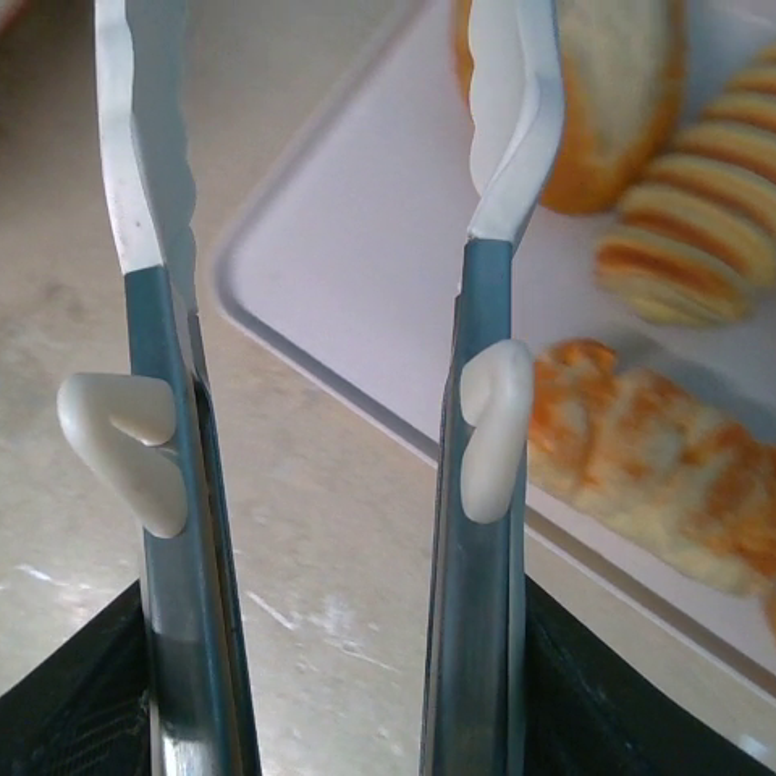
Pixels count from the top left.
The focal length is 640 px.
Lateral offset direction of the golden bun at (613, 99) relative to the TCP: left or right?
From what I can see, right.
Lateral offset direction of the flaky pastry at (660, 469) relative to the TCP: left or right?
From what I can see, right.
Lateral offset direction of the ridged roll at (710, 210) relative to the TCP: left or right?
From what I can see, right.
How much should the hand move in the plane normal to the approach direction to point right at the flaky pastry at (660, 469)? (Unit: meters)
Shift 0.114 meters right and 0.054 meters down.
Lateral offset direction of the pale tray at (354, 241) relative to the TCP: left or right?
From what I can see, right.
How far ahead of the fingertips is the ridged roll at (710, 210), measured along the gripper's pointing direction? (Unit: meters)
Approximately 0.180 meters.
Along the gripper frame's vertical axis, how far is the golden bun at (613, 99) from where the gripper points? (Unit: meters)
Move 0.057 meters up.
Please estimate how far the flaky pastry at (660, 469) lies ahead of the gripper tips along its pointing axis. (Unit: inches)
About 4.4 inches along the axis.
